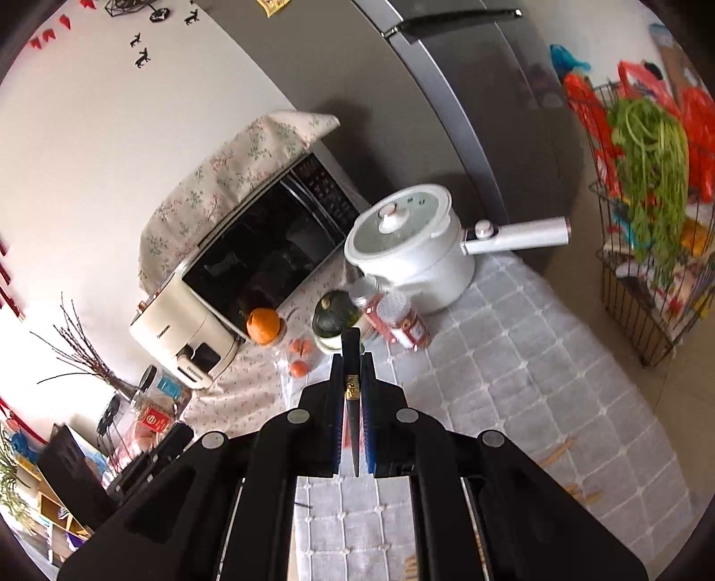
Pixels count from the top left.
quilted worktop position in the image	(514,366)
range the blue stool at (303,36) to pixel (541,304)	No blue stool visible.
